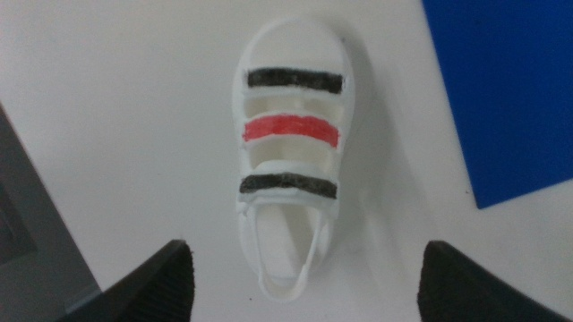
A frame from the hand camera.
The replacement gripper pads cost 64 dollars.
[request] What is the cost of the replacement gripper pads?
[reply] 64 dollars
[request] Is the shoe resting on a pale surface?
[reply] Yes, the shoe is resting on a pale surface.
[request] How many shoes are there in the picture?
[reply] There is one shoe.
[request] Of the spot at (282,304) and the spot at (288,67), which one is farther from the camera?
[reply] spot at (282,304)
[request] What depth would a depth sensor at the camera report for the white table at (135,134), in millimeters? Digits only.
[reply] 208
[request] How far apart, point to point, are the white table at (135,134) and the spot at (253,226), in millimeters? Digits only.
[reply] 92
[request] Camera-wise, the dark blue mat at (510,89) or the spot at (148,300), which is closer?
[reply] spot at (148,300)
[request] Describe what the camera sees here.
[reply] A small white shoe with dark and red straps lies on a pale surface, seen from above. A flat blue item is at the upper right, and a dark grey area runs along the left edge. Two dark, blurry gripper fingers show at the bottom.
